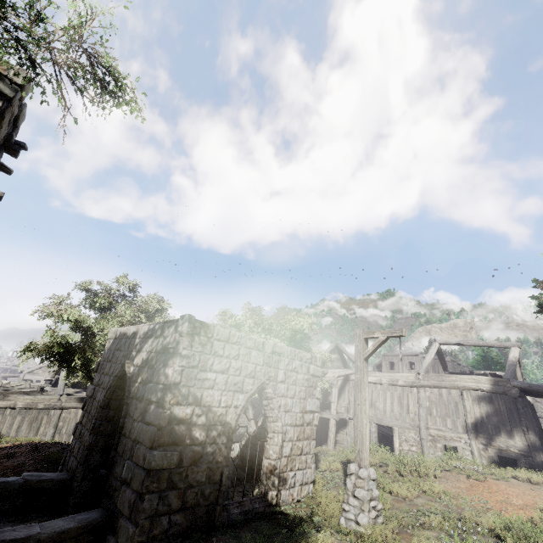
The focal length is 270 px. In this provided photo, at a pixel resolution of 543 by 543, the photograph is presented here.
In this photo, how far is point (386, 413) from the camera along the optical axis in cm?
1795

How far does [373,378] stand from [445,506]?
1105 centimetres

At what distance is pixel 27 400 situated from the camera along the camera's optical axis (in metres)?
18.4

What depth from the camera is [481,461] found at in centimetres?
1400

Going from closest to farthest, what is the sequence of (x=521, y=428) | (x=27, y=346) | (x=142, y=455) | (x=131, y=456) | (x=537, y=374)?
(x=142, y=455), (x=131, y=456), (x=27, y=346), (x=521, y=428), (x=537, y=374)

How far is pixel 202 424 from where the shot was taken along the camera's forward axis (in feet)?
22.0

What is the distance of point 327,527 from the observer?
6582 mm

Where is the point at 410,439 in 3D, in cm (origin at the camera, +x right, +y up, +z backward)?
(841, -1021, -1645)

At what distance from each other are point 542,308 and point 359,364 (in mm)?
9871

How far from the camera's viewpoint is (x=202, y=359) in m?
7.05

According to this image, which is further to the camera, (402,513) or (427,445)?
(427,445)

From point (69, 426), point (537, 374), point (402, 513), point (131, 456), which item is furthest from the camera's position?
point (537, 374)

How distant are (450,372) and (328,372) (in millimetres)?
10126

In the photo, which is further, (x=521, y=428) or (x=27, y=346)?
(x=521, y=428)

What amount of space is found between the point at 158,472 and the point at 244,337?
370 cm

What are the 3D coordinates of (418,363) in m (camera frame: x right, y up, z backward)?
(17.06, -10.67, -31.47)

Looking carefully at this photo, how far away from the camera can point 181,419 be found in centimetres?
636

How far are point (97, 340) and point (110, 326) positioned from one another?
1542 millimetres

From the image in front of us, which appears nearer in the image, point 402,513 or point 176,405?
point 176,405

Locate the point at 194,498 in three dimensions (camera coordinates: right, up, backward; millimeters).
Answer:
(-1764, -5215, -6238)

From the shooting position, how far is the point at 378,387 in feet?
62.4

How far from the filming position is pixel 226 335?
25.4 ft

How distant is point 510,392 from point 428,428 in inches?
185
